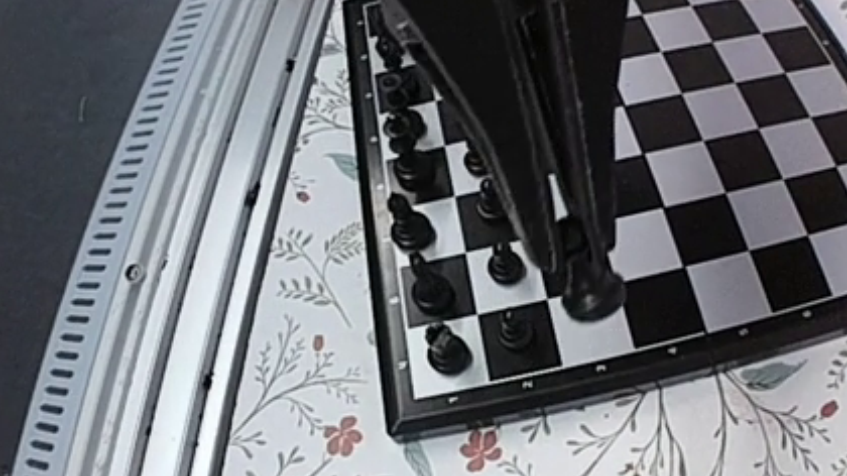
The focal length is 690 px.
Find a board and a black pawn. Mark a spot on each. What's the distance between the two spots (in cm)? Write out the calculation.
Board: pixel (779, 228), depth ~ 28.3 cm
Black pawn: pixel (410, 232), depth ~ 31.9 cm
Difference across the image ~ 17.0 cm
Depth difference = 31.9 - 28.3 = 3.6 cm
Total distance = sqrt(difference across the image**2 + depth difference**2) = sqrt(17.0**2 + 3.6**2) = 17.4 cm
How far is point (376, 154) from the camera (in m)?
0.356
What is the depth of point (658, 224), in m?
0.299
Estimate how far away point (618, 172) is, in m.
0.318
